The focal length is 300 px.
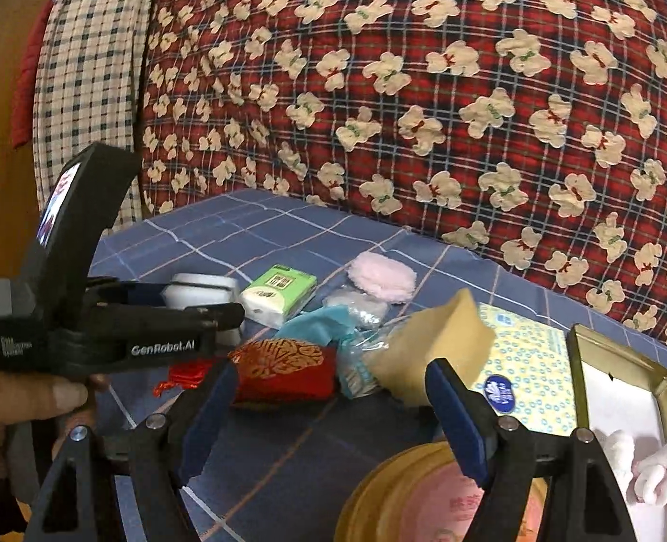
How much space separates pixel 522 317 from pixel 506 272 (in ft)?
0.707

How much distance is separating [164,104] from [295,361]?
890 millimetres

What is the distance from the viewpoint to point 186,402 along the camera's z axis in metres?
0.078

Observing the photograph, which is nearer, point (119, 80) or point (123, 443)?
point (123, 443)

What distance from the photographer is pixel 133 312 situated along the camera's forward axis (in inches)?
4.38

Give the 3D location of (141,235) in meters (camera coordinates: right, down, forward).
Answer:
(-0.299, -0.058, 0.389)

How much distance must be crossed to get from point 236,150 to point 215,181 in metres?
0.117

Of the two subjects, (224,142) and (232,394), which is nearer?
(232,394)

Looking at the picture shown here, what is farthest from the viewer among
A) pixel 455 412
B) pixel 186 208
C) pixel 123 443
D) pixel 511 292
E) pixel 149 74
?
pixel 149 74

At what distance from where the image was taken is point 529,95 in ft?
0.903

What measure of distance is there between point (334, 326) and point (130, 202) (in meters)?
0.914

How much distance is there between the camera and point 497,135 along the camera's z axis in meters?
0.330

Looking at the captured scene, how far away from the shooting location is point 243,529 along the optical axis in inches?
4.27

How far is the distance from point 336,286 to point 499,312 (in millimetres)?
168

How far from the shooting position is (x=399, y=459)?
12.2 centimetres

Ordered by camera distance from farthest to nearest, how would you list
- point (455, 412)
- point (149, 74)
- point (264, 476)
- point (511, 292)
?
point (149, 74)
point (511, 292)
point (264, 476)
point (455, 412)

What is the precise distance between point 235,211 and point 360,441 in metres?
0.434

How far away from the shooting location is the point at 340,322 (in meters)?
0.226

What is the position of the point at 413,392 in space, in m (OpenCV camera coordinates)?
(0.048, 0.072, 0.161)

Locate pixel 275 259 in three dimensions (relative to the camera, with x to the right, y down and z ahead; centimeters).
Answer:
(-7.2, -1.5, 35.7)

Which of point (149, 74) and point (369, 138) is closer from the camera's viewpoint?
point (369, 138)

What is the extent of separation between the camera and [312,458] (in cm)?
15.6

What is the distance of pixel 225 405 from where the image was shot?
9.2 centimetres
